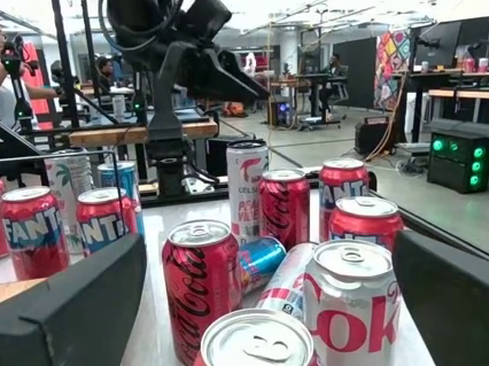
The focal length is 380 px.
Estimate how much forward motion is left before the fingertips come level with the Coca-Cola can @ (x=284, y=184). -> 0.311 meters
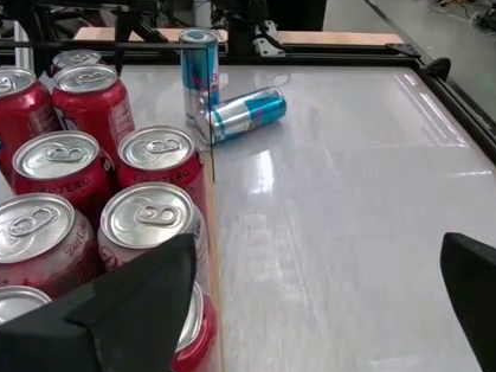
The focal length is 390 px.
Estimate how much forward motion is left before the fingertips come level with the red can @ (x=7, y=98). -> 0.226 meters
